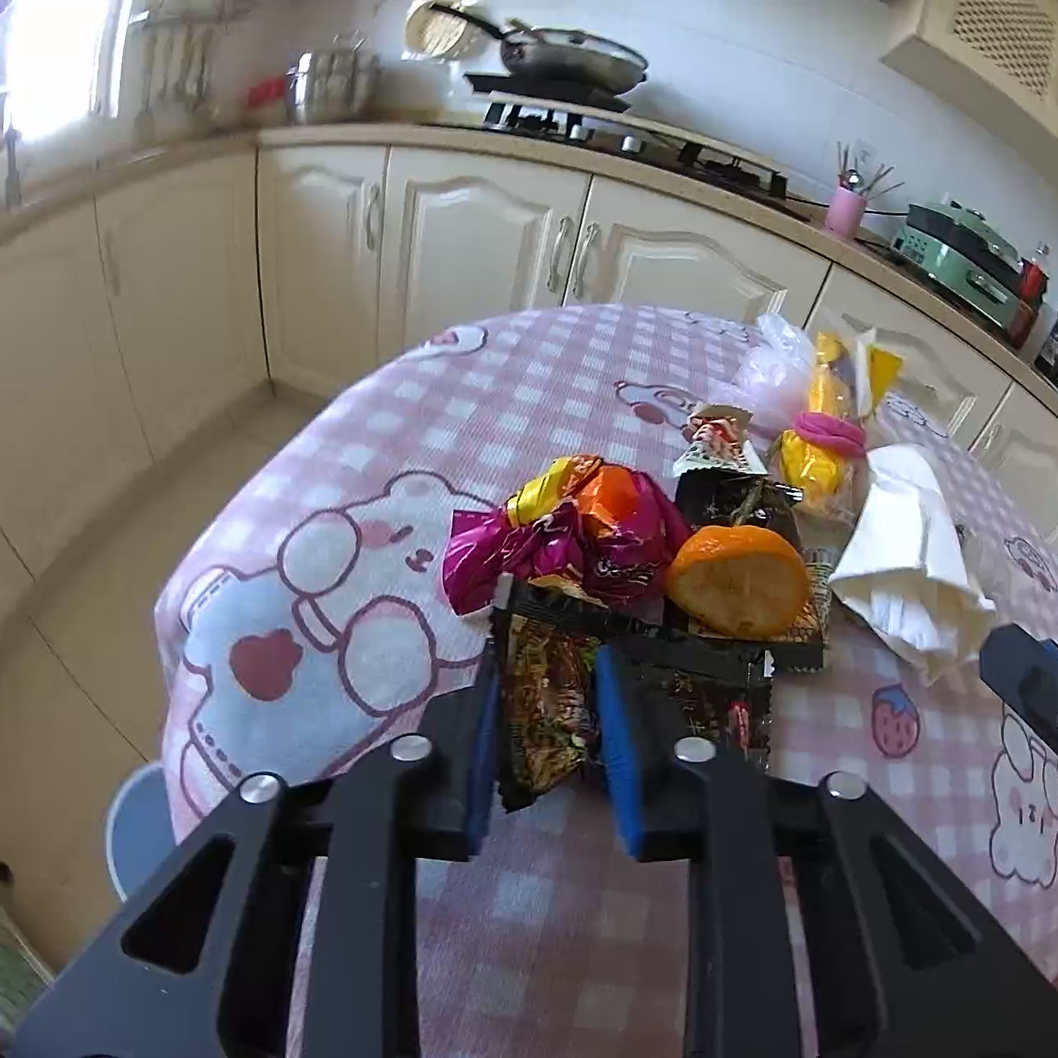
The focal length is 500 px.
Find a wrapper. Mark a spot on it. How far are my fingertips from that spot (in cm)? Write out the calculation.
Where the fingertips would meet: pixel (548, 661), depth ≈ 13.1 cm
Wrapper: pixel (592, 531), depth ≈ 13.4 cm
Forward = object depth − fingertip depth = 13.4 − 13.1 = 0.3 cm
Right of the fingertips ≈ 1.2 cm
Down from the fingertips ≈ -3.5 cm
Straight-line distance = √(forward² + right² + down²) = √(0.3² + 1.2² + (-3.5)²) = 3.7 cm
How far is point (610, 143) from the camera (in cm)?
70.8
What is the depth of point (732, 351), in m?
0.313
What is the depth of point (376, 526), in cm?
15.5
